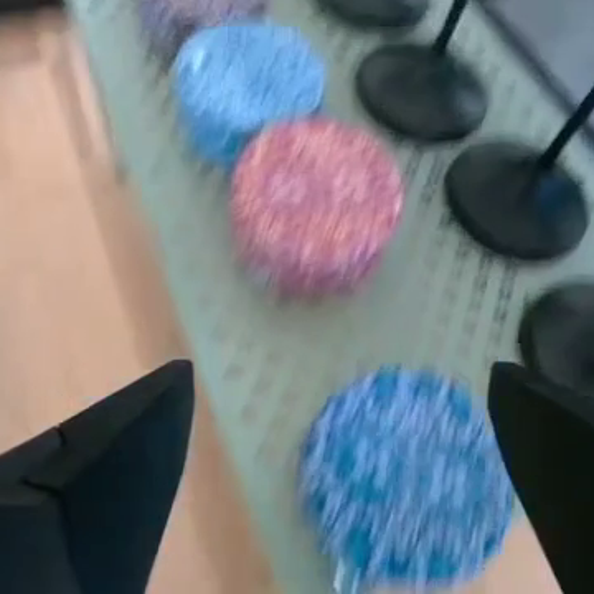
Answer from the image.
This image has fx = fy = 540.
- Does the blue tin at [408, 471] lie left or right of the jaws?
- Right, no doubt.
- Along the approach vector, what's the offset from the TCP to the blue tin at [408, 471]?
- Still 27 millimeters.
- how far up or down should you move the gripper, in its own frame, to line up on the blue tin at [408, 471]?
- Move the gripper 43 millimeters down.
